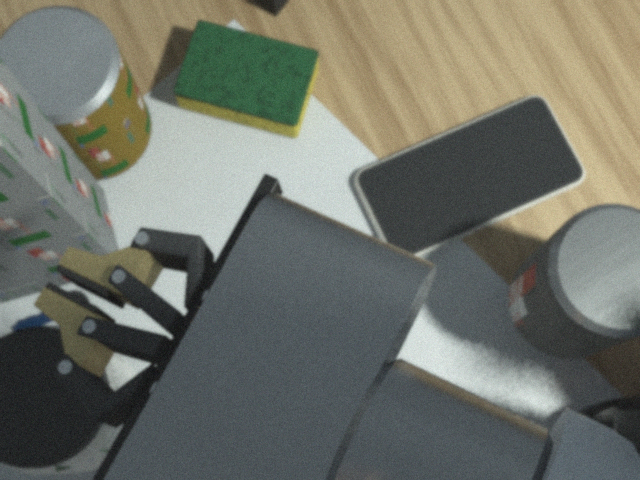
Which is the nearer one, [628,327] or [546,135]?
[628,327]

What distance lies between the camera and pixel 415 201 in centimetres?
58.8

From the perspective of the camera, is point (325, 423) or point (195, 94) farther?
point (195, 94)

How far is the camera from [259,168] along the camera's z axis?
60.2 centimetres

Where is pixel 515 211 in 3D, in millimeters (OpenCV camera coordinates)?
(130, -19, 588)

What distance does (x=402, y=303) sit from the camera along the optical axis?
283 mm

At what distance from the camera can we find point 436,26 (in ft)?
2.062

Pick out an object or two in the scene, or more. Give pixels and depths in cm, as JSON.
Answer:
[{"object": "sponge", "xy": [247, 78], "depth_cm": 58.7}, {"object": "jar", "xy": [47, 408], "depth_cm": 46.4}]

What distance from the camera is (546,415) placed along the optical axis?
56.3cm

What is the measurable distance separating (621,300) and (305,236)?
0.243m

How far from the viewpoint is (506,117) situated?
1.977 feet

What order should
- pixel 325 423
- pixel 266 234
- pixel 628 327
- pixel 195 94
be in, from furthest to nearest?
pixel 195 94 > pixel 628 327 > pixel 266 234 > pixel 325 423

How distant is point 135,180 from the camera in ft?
1.966

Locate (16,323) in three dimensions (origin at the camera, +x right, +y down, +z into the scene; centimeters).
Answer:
(-19.7, 5.4, 57.5)

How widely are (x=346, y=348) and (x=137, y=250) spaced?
0.080 m

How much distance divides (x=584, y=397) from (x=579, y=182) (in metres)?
0.142

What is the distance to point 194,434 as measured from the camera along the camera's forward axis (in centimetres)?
27.6

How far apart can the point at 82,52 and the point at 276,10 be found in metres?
0.168
